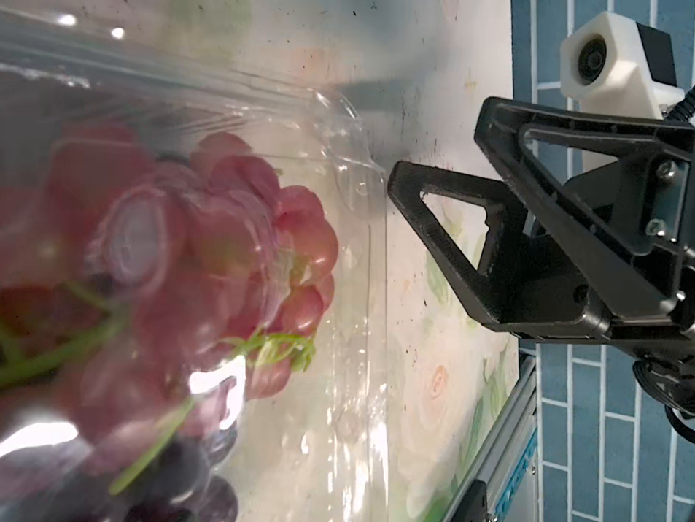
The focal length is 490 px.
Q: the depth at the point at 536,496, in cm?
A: 65.0
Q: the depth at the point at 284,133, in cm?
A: 22.1
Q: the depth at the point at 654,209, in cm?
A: 13.8
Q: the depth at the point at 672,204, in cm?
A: 13.5
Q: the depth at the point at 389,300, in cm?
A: 30.3
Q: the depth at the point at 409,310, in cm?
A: 32.3
